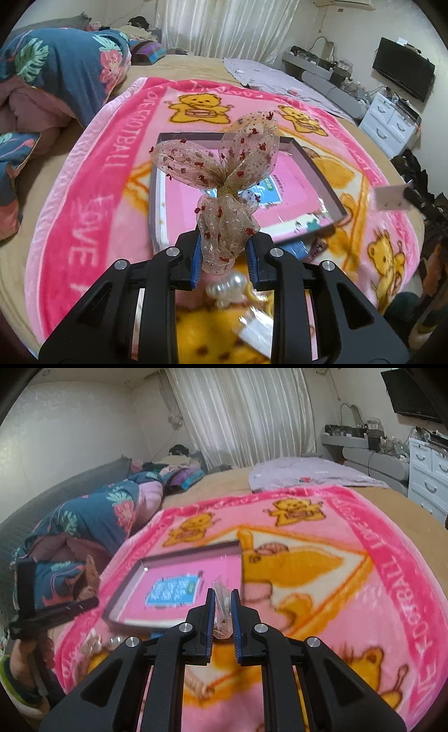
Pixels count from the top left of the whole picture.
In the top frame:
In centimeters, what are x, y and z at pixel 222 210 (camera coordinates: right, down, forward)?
(-0.1, 1.9, 10.2)

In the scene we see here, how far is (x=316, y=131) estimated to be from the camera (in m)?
0.541

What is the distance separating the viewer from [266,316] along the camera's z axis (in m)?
0.138

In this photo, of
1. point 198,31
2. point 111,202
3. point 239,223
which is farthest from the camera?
point 198,31

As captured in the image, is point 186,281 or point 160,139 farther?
point 160,139

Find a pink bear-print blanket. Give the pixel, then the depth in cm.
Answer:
[92, 195], 22.3 cm

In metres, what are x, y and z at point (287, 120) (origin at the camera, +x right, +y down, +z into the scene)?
(0.217, -0.196, 0.538)

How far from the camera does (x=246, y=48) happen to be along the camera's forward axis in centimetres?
211.9

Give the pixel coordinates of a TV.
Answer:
(403, 68)

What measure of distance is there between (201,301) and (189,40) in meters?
2.808

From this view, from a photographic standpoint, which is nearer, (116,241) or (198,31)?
(116,241)

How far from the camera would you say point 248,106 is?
55.0 centimetres

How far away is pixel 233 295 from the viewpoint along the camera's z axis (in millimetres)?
149

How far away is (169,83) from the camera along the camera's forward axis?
52.6 centimetres

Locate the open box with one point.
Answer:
[158,195]

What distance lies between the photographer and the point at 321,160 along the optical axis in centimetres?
41.3

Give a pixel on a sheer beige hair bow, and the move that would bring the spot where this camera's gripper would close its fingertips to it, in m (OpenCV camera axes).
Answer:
[224, 173], offset (0.001, -0.038, -0.022)

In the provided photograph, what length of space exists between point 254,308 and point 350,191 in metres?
0.361

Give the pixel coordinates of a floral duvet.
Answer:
(55, 70)

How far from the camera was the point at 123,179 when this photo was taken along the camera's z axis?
25.8 centimetres

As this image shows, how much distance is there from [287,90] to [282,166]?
0.686 metres

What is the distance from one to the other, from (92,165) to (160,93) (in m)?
0.351
